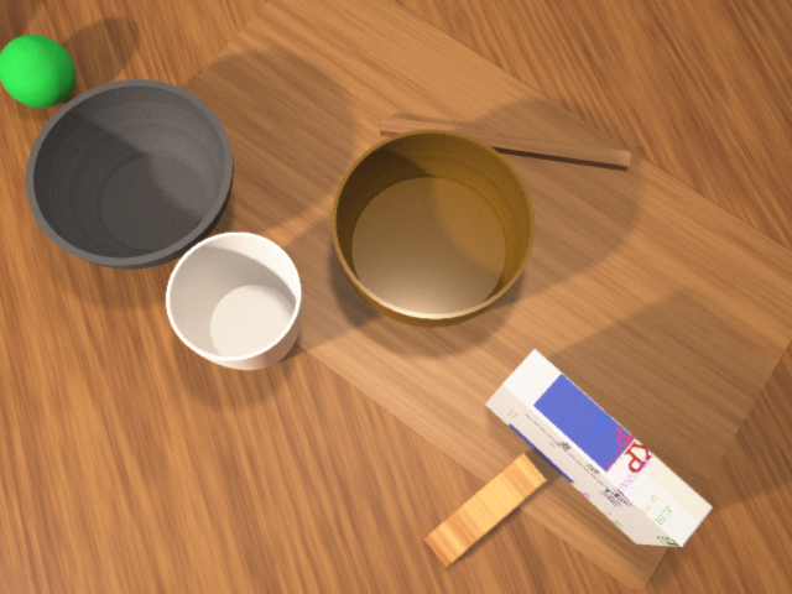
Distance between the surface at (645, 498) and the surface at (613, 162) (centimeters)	19.6
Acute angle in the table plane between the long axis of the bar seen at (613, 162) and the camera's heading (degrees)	85
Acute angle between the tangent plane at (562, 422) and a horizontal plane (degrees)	0
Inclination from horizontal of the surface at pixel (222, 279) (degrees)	80
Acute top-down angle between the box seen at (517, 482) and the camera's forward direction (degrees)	47
